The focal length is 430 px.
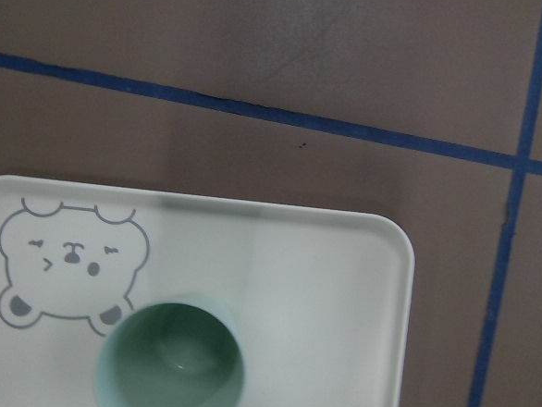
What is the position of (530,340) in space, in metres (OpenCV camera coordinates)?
(0.188, 0.100, 0.308)

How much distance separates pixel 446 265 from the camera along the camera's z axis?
307mm

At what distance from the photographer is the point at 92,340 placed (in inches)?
11.61

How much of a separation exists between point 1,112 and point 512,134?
1.200 feet

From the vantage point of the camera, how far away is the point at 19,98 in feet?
0.983

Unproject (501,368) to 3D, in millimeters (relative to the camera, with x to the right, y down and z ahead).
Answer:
(166, 119, 306)

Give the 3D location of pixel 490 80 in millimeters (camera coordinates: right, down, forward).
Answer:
(161, -90, 313)

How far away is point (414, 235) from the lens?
0.307m

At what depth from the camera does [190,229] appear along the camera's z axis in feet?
0.984

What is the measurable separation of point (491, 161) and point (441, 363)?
0.150m

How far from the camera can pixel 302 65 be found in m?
0.308

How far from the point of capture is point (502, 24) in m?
0.315

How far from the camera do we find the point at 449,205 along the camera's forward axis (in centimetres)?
30.9

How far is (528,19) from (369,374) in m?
0.284

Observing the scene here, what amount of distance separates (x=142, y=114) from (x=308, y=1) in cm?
14.4

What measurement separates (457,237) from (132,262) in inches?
9.11

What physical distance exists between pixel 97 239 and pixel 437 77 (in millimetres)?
268

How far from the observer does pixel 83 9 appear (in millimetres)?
304
